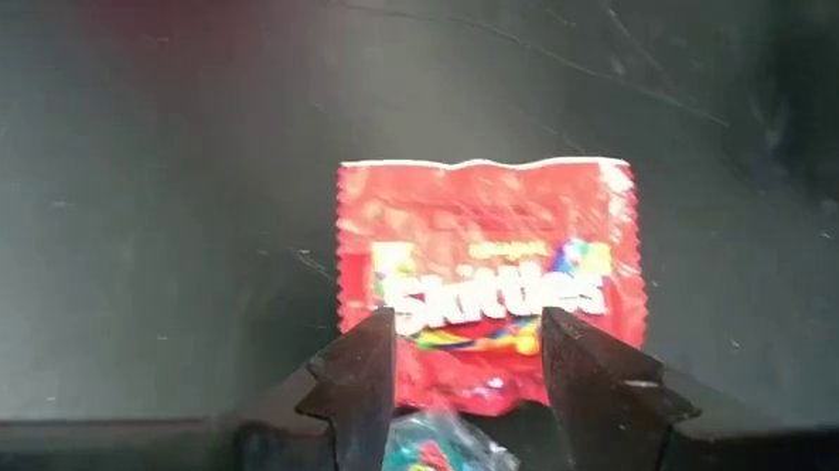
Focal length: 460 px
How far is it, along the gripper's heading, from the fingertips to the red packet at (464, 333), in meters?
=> That'd be 0.011 meters.
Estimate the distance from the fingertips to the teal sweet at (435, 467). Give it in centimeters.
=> The gap is 4.6 centimeters.
